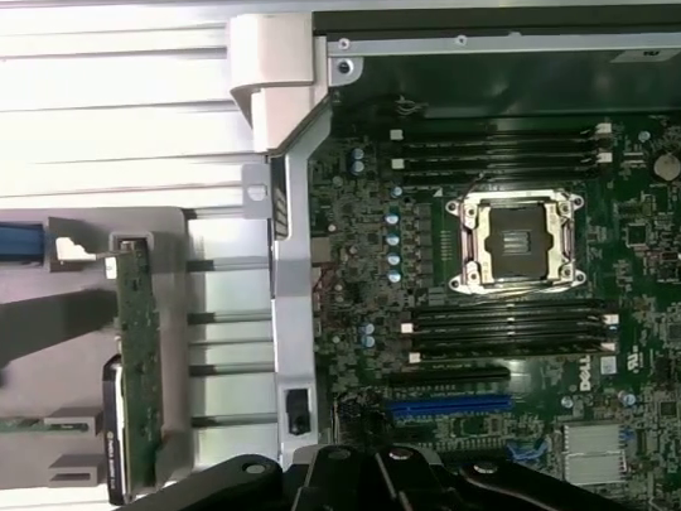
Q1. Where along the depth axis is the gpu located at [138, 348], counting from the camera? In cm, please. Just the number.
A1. 30.9

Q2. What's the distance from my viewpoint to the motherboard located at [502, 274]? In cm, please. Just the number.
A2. 36.1

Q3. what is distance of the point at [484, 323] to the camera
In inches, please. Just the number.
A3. 14.2

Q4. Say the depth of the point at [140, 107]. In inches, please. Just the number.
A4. 14.7

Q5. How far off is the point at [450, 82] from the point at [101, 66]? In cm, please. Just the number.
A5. 26.4

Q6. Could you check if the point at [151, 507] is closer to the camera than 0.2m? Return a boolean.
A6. true

